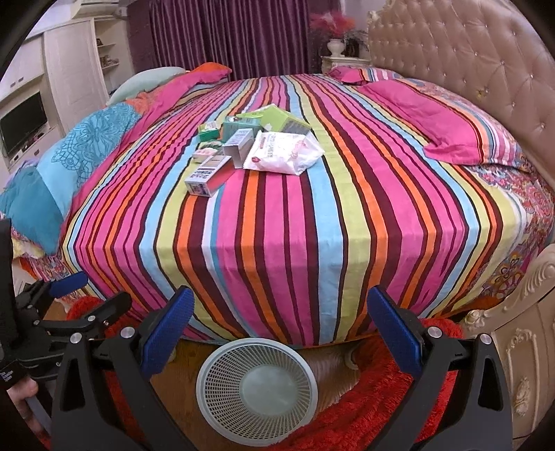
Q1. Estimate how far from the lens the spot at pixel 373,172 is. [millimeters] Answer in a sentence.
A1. Along the camera's viewing axis, the spot at pixel 373,172 is 327 mm out.

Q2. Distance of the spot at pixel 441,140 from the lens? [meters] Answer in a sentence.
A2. The z-distance from the camera to the spot at pixel 441,140 is 0.358 m.

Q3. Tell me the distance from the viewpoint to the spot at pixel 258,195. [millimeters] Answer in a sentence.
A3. Relative to the camera, the spot at pixel 258,195 sits at a depth of 303 mm.

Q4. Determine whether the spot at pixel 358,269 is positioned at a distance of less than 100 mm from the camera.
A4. no

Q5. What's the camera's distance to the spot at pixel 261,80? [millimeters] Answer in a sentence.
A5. From the viewpoint of this photo, the spot at pixel 261,80 is 1205 mm away.

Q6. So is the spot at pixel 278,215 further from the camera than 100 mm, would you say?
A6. yes

